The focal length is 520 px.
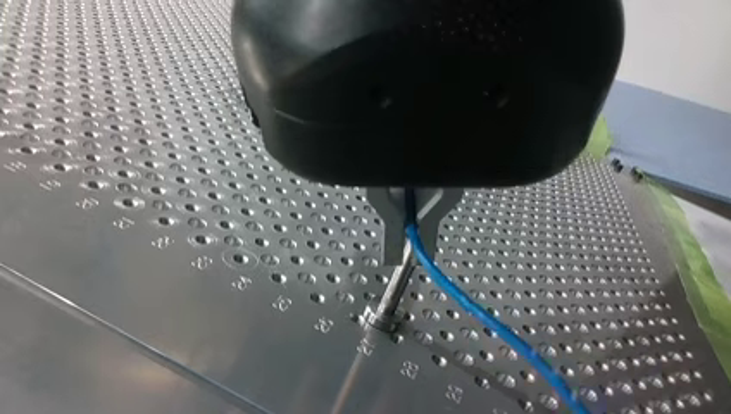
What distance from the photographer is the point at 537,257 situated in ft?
1.186

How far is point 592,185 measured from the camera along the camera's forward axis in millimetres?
602

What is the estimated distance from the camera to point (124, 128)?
31.5cm

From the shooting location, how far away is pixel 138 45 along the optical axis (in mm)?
458

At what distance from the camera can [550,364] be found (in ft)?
0.832

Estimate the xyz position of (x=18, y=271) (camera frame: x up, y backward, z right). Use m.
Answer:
(-0.017, -0.186, -0.125)

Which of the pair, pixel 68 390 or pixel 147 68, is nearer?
pixel 68 390

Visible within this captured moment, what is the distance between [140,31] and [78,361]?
1.385 ft

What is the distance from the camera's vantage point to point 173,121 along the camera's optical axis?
345mm

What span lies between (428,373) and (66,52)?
0.351 metres

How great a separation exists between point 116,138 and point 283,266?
13.7cm

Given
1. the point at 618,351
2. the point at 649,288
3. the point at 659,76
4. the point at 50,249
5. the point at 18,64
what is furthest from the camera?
the point at 659,76

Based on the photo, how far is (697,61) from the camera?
1250 millimetres

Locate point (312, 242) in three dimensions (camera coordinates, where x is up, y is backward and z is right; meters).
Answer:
(-0.010, -0.276, -0.031)

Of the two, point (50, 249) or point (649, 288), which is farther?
point (649, 288)

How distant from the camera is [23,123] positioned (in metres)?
0.276

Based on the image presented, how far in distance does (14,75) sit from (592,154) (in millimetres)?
717

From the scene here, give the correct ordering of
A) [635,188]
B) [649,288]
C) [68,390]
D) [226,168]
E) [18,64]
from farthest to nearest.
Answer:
[635,188] → [649,288] → [18,64] → [226,168] → [68,390]

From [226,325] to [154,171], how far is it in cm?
12.1

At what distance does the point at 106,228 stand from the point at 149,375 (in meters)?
0.085

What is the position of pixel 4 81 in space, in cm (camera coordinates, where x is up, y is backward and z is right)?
(8.4, -31.0, -21.7)

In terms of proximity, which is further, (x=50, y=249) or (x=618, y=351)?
(x=618, y=351)

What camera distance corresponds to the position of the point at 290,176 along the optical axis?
0.335m
